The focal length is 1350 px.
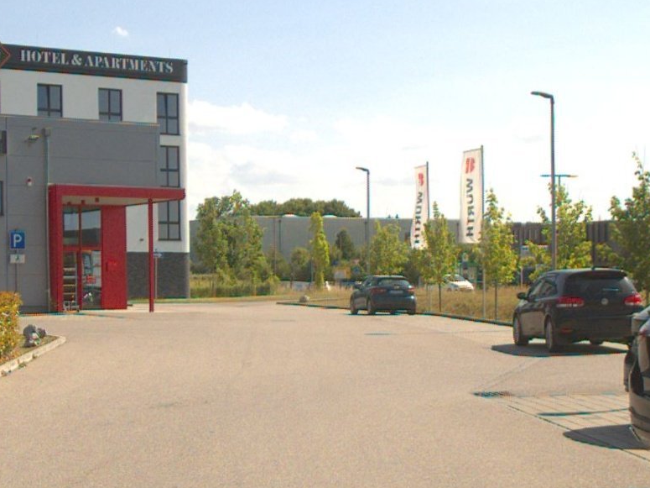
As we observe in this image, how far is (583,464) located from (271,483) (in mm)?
2745

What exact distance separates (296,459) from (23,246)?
37671 mm

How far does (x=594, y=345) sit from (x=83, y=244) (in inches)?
1166

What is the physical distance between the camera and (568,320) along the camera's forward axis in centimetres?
2548

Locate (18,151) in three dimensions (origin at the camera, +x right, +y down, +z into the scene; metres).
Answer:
(-10.85, -3.14, 47.21)

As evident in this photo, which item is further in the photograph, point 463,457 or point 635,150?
point 635,150

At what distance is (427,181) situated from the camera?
66783 millimetres

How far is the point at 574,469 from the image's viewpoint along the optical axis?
1072cm

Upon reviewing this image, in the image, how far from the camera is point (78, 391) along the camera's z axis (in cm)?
1678

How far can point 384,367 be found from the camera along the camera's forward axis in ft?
70.4

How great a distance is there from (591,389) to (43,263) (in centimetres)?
3299

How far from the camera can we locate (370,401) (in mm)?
15989

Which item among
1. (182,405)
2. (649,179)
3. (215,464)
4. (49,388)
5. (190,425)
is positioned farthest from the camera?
(649,179)

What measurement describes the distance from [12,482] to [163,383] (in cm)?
889

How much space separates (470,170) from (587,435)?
48.1 meters

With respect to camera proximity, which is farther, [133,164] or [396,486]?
[133,164]

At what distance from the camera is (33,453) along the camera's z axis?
36.1ft

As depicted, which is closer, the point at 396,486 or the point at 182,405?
the point at 396,486

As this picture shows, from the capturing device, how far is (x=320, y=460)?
10.8 metres

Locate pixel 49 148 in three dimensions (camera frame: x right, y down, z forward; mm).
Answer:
(-9873, -3259, 47821)

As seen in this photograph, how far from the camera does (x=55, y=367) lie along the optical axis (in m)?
21.2

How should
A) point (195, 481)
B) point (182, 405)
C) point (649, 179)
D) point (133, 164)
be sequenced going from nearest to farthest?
point (195, 481) → point (182, 405) → point (649, 179) → point (133, 164)

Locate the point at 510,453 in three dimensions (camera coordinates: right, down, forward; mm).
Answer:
(1538, 1676, 11556)
